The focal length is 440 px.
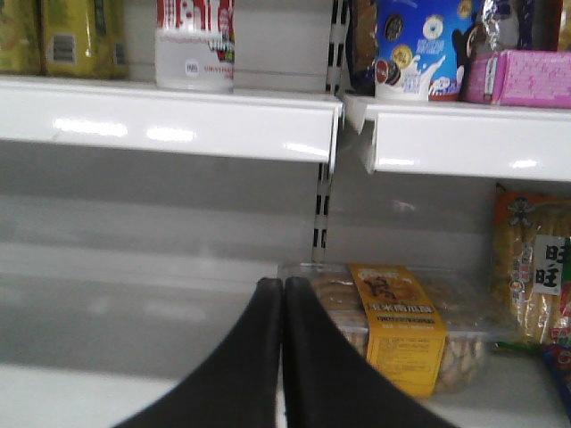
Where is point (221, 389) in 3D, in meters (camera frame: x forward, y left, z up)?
(0.067, 0.010, -0.029)

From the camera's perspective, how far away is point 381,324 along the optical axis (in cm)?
42.1

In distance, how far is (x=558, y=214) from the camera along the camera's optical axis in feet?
1.78

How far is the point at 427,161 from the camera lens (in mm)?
217

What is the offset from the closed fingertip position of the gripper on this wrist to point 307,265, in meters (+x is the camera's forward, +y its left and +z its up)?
(0.436, -0.029, -0.053)

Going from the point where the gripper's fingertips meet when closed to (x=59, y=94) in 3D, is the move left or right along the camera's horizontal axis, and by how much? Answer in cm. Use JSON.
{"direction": "left", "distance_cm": 12.9}

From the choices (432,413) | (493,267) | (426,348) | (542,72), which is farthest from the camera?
(493,267)

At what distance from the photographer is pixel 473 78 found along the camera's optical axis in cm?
34.3

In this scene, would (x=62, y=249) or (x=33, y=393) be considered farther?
(x=62, y=249)

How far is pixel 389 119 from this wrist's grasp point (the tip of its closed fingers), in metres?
0.13

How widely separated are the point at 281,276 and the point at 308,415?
1.549 ft

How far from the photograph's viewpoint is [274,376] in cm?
7.3

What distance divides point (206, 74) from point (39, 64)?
0.28 m

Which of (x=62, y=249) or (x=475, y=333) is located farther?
(x=62, y=249)

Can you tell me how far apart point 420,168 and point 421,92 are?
0.15m

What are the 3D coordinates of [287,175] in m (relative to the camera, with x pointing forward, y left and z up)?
(0.614, -0.005, 0.035)

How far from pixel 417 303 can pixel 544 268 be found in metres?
0.20

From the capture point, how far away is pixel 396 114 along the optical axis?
0.22 metres

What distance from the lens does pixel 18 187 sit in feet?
2.15

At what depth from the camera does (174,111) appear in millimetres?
249

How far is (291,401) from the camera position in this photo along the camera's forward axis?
8.7cm

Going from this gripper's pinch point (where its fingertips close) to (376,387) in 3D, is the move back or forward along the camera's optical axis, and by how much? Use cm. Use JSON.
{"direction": "back", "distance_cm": 5.1}

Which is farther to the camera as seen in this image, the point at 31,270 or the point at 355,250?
the point at 31,270

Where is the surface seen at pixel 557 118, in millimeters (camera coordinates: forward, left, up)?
(217, -134, 40)

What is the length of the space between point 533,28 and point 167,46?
43.4 cm

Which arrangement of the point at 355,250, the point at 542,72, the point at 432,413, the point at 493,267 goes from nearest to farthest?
1. the point at 432,413
2. the point at 542,72
3. the point at 493,267
4. the point at 355,250

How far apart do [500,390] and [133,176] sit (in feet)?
1.75
